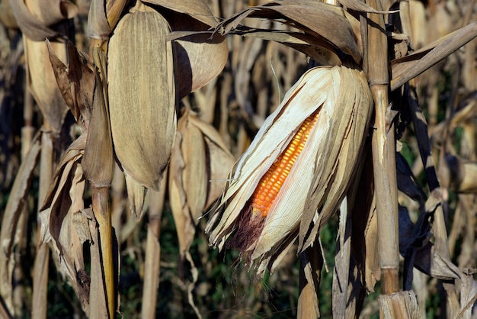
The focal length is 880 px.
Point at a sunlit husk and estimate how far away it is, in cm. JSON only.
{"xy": [309, 164], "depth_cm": 96.5}
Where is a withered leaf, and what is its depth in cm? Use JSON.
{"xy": [74, 83], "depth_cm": 99.4}
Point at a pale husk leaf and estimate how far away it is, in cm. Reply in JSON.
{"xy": [338, 153], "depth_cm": 96.5}
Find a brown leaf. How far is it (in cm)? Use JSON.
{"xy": [68, 218], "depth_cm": 105.0}
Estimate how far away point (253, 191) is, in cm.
97.8
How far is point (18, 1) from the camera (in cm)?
120.2
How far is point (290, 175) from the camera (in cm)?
97.1
